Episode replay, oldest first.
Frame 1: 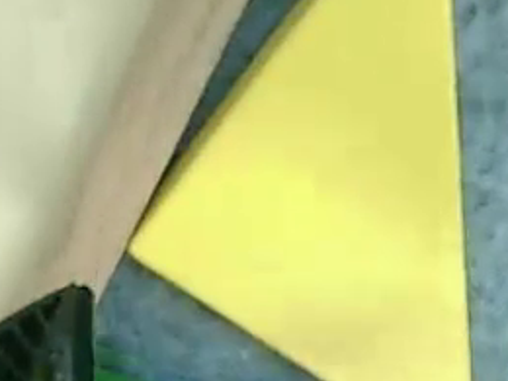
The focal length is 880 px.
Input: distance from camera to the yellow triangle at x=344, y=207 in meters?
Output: 0.134
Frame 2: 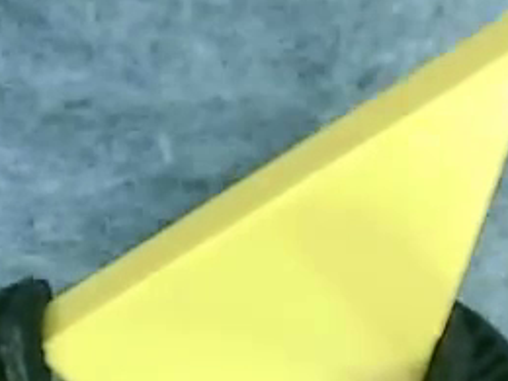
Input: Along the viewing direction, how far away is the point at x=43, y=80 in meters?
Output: 0.119
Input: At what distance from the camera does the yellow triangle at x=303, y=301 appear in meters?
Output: 0.110
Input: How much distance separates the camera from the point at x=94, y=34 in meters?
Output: 0.117
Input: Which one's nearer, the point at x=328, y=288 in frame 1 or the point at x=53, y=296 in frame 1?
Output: point at x=53, y=296 in frame 1
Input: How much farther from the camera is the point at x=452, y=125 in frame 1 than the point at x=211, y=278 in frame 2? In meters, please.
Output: 0.025
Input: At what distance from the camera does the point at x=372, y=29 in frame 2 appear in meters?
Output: 0.119
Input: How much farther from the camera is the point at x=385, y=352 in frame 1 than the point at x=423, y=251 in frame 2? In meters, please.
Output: 0.037
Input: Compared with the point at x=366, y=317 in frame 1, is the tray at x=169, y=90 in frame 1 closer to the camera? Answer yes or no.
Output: yes
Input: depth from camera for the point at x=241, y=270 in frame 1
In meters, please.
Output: 0.137
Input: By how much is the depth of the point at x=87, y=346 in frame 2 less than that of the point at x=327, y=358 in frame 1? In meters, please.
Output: 0.035
